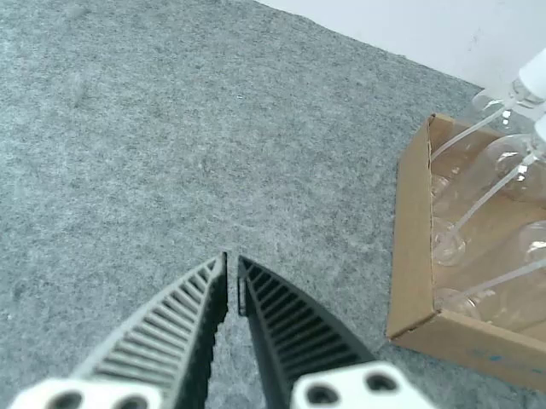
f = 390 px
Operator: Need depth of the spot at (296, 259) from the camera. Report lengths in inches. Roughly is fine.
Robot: 14
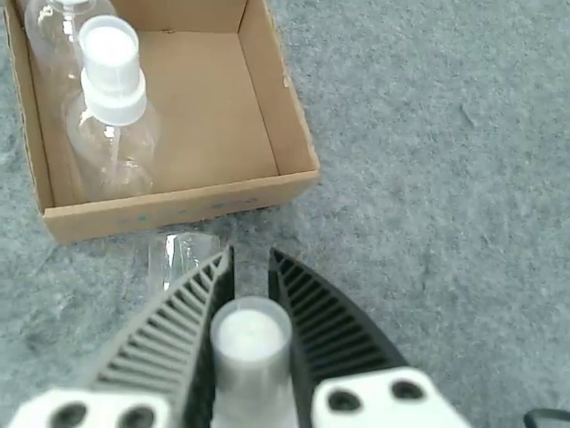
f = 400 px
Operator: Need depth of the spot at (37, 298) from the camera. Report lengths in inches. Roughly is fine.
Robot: 9
